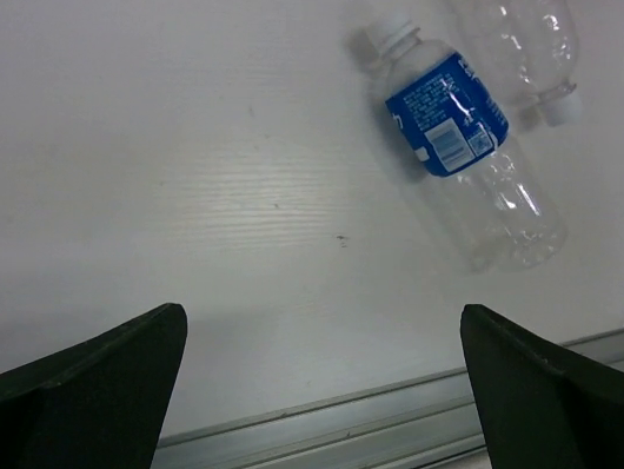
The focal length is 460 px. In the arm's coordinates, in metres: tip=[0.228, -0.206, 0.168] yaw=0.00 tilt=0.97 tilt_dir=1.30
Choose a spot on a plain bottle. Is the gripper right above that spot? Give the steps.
Plain bottle: pixel (499, 179)
Going straight down, the gripper lands at: (238, 295)
Error right in the picture ≈ 0.181 m
Error up in the picture ≈ 0.083 m
Picture right, in the arm's axes = (cos(yaw), sin(yaw)) = (cos(0.00), sin(0.00)) = (1.000, 0.000)
Picture up, in the arm's axes = (-sin(yaw), cos(yaw)) = (0.000, 1.000)
Move = error right · picture right + error up · picture up = 0.181 · (1.000, 0.000) + 0.083 · (0.000, 1.000) = (0.181, 0.083) m
Goal = tip + move = (0.228, -0.206) + (0.181, 0.083) = (0.409, -0.123) m
Distance to move = √(0.181² + 0.083²) = 0.199 m
Lined up (within 0.02 m)? 0.199 ≥ 0.02, so no
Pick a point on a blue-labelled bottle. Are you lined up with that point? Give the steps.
Blue-labelled bottle: pixel (445, 112)
Going straight down, the gripper lands at: (238, 295)
Error right in the picture ≈ 0.124 m
Error up in the picture ≈ 0.119 m
Picture right, in the arm's axes = (cos(yaw), sin(yaw)) = (cos(0.00), sin(0.00)) = (1.000, 0.000)
Picture up, in the arm's axes = (-sin(yaw), cos(yaw)) = (0.000, 1.000)
Move = error right · picture right + error up · picture up = 0.124 · (1.000, 0.000) + 0.119 · (0.000, 1.000) = (0.124, 0.119) m
Goal = tip + move = (0.228, -0.206) + (0.124, 0.119) = (0.352, -0.087) m
Distance to move = √(0.124² + 0.119²) = 0.172 m
Lined up (within 0.02 m)? 0.172 ≥ 0.02, so no
